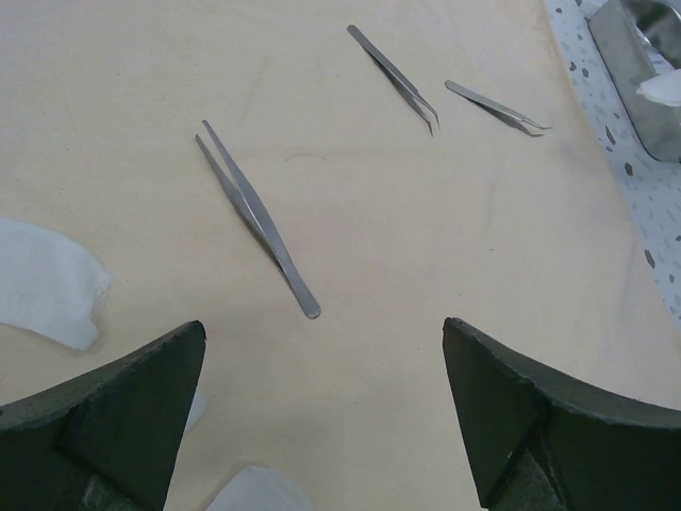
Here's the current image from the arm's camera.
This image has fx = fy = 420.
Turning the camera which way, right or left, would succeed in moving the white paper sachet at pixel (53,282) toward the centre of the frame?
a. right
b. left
b.
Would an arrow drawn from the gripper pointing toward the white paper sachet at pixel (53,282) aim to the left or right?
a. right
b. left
b.
